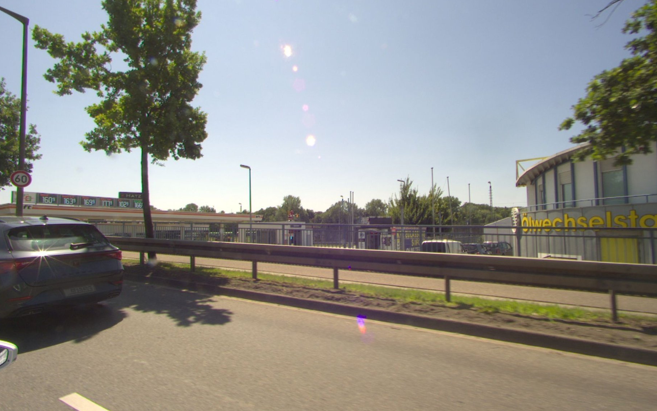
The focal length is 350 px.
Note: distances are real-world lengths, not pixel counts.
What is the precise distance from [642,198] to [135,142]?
64.2 ft

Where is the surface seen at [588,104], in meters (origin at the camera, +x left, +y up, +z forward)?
(-4.10, 1.53, 5.56)

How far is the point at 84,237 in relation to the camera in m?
4.94

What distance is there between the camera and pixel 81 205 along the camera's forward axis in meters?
36.0

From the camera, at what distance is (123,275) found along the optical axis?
5042mm

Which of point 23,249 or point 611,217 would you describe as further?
point 611,217

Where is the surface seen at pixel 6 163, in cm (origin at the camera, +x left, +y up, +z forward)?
(1390, 174, 1540)

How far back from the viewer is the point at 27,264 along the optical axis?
13.6 feet

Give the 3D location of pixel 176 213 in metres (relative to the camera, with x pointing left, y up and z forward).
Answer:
(18.84, -0.94, 44.08)

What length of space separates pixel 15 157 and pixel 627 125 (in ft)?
76.2

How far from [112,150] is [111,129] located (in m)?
0.93

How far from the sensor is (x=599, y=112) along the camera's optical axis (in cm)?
529

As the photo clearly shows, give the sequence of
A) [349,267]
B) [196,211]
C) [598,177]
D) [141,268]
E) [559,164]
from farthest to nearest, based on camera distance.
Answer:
1. [196,211]
2. [559,164]
3. [598,177]
4. [141,268]
5. [349,267]

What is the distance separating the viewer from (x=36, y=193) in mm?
33088

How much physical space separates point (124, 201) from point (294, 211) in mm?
27570

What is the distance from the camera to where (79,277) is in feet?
14.8

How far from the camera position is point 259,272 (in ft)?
27.7

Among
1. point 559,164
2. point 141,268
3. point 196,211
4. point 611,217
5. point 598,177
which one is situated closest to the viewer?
point 141,268

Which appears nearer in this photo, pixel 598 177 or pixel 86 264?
pixel 86 264

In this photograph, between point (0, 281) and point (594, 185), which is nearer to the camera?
point (0, 281)

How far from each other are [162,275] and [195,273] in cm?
69

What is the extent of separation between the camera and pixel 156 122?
10111 mm

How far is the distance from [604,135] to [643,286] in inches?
87.8
